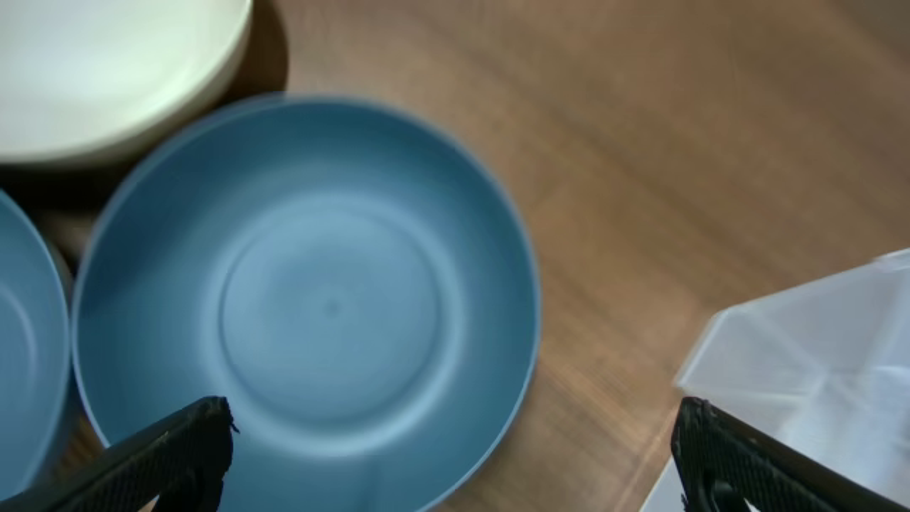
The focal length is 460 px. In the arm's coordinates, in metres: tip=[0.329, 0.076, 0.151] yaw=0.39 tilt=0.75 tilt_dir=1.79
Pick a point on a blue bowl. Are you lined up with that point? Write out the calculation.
Blue bowl: pixel (307, 282)
Spot straight below the gripper: (406, 399)
Error right in the image ≈ -0.056 m
Error up in the image ≈ 0.062 m
Image right, in the arm's axes = (cos(yaw), sin(yaw)) = (cos(0.39), sin(0.39)) = (0.925, 0.380)
Image up, in the arm's axes = (-sin(yaw), cos(yaw)) = (-0.380, 0.925)
Move = error right × image right + error up × image up = -0.056 × (0.925, 0.380) + 0.062 × (-0.380, 0.925) = (-0.075, 0.036) m
Goal = tip + move = (0.329, 0.076) + (-0.075, 0.036) = (0.254, 0.112) m
Distance to move = √((-0.075)² + 0.036²) = 0.083 m
Lined up (within 0.02 m)? 0.083 ≥ 0.02, so no
